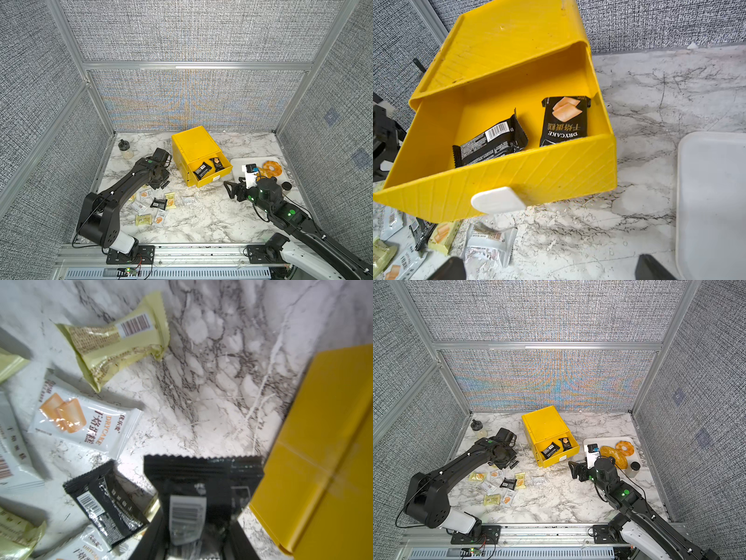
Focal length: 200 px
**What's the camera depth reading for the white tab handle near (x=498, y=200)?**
Approximately 14.6 centimetres.

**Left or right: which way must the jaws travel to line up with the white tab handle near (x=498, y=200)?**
Left, as far as I can tell.

